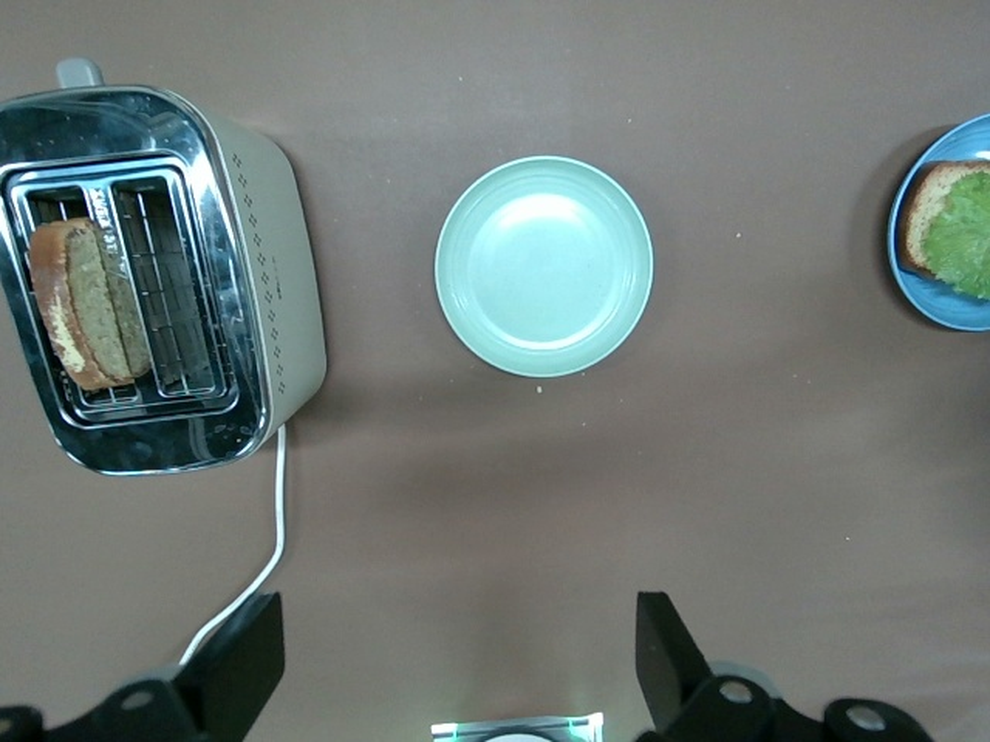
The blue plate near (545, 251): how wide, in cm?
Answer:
19.9 cm
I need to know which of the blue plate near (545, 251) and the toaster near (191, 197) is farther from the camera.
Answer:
the blue plate
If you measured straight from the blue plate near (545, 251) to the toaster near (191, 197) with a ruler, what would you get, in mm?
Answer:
301 mm
